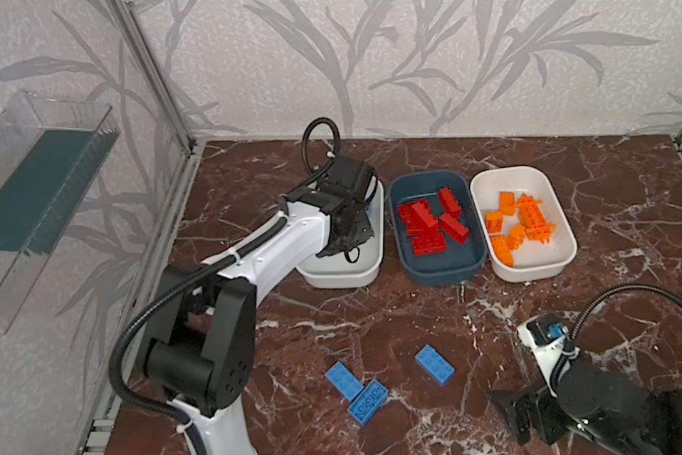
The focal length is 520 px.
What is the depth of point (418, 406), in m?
0.85
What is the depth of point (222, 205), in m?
1.11
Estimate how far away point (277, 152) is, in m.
1.21
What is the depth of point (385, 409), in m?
0.84
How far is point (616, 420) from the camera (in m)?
0.52
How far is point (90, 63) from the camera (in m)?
0.93
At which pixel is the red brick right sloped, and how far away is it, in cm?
(415, 227), 105.0 cm
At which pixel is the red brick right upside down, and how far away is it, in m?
(425, 244), 1.020 m
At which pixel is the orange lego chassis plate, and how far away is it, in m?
(532, 220), 1.034 m
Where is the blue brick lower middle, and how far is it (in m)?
(349, 387), 0.854 m
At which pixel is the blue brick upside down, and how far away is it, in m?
(365, 405), 0.828 m
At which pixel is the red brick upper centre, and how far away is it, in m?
(450, 203), 1.071 m
